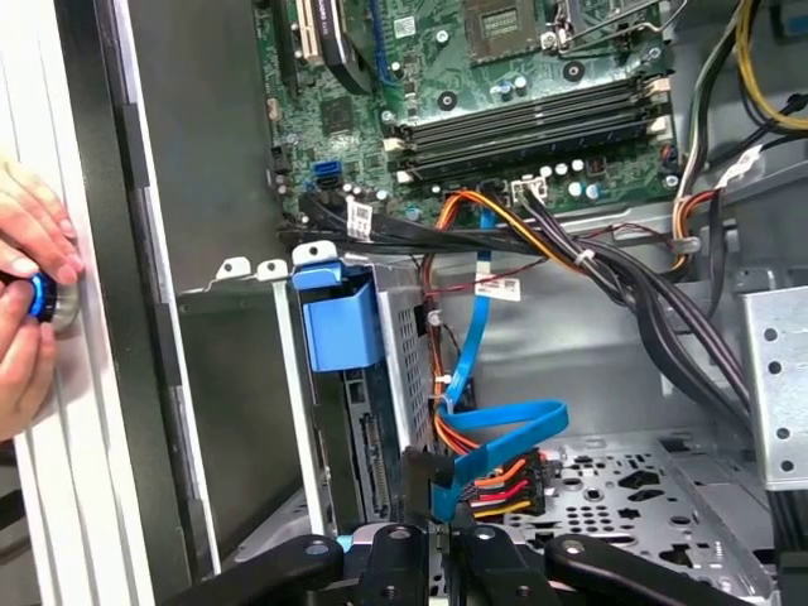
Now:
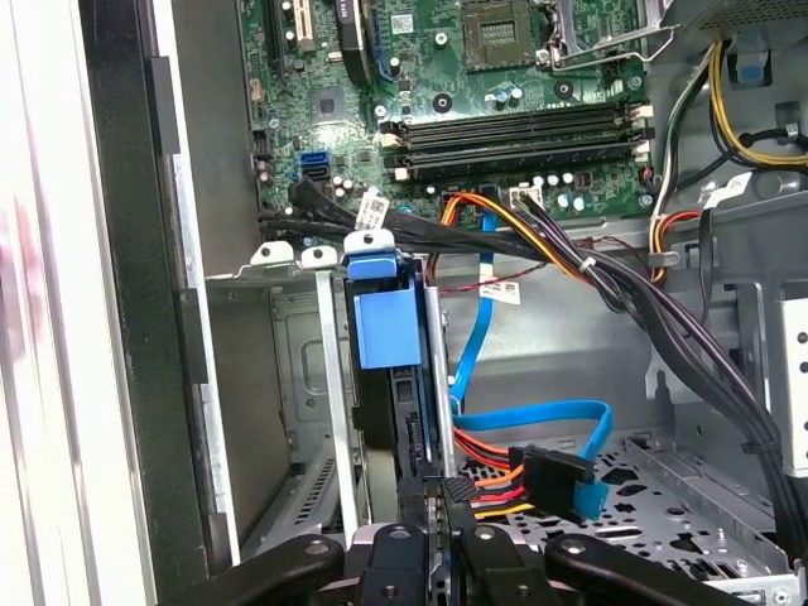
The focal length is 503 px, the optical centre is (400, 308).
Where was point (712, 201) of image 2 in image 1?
[724, 180]
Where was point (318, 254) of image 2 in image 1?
[271, 267]
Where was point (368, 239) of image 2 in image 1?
[313, 250]
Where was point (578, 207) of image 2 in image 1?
[592, 195]
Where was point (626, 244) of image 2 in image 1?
[651, 230]
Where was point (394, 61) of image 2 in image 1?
[395, 65]
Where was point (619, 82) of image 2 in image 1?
[635, 56]
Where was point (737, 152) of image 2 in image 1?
[773, 118]
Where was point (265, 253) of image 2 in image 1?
[228, 268]
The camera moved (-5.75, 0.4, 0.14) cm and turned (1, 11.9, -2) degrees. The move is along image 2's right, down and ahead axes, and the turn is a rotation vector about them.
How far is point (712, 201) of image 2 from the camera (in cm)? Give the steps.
Match in image 1: (724, 180)
Lens distortion: small
Corrected for the turn = (724, 180) rotated by (-1, -11.9, 2) degrees = (595, 210)
Parallax in x = 595 − 712 = -117 px
Pixels from centre = 595 − 400 = 195 px
Depth = (focal length × move right − pixels from centre × move ahead) / parallax = (503 × (-5.75) − 195 × 0.14) / (-117) = (-2892.25 − 27.3) / (-117) = -2919.55 / (-117) = 25.0 cm
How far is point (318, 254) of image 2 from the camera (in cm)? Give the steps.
Match in image 1: (271, 267)
Lens distortion: small
Corrected for the turn = (271, 267) rotated by (-1, -11.9, 2) degrees = (153, 266)
Parallax in x = 153 − 318 = -165 px
Pixels from centre = 153 − 400 = -247 px
Depth = (focal length × move right − pixels from centre × move ahead) / parallax = (503 × (-5.75) − (-247) × 0.14) / (-165) = (-2892.25 − (-34.58)) / (-165) = -2857.67 / (-165) = 17.3 cm
